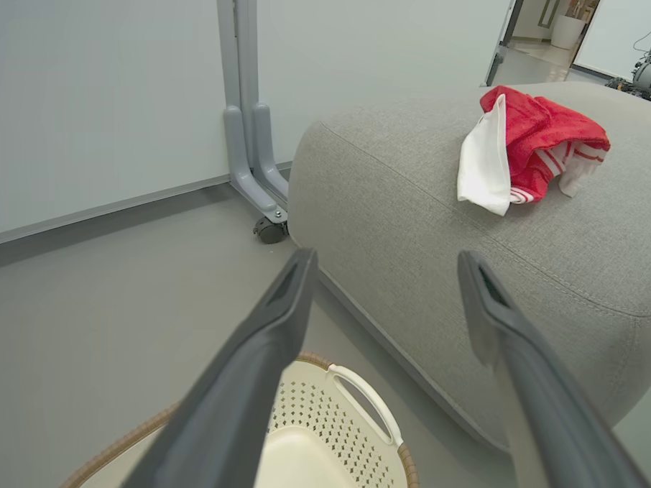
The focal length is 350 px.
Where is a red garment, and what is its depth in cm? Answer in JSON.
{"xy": [557, 140], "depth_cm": 34.2}
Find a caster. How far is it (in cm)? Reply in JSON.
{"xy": [272, 232], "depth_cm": 76.6}
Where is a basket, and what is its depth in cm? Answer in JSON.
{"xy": [336, 466], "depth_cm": 45.2}
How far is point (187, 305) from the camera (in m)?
0.616
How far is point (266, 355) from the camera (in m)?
0.075
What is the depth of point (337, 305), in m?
0.671
